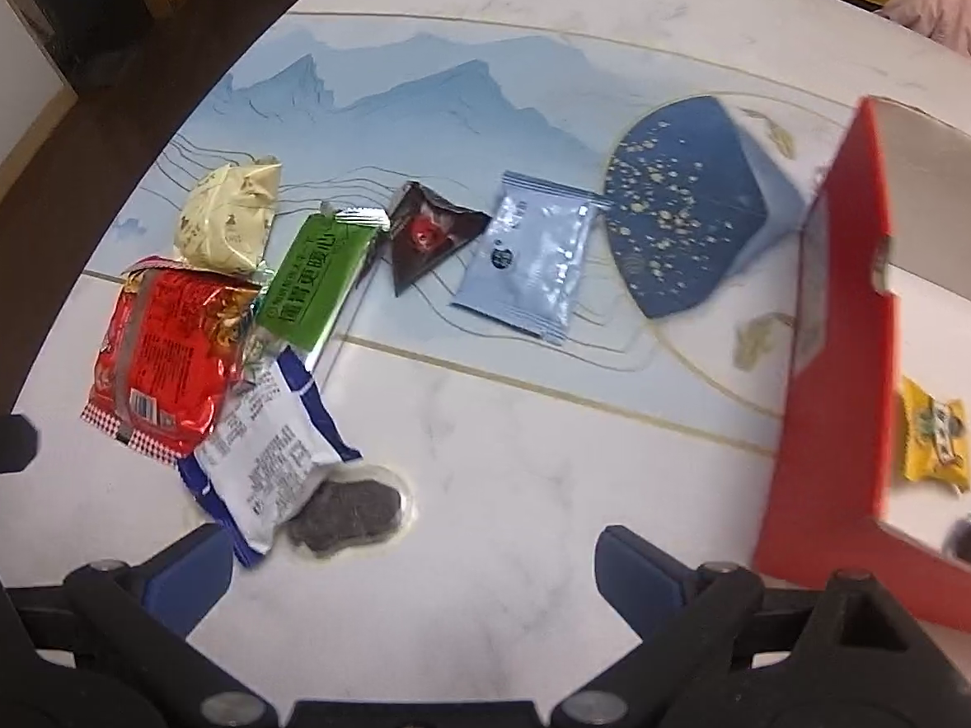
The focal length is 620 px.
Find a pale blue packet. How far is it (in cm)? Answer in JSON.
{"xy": [523, 275], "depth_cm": 30.7}
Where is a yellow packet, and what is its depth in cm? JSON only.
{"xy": [935, 425], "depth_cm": 22.4}
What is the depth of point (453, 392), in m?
0.299
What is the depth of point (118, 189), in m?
1.478
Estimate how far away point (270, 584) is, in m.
0.273
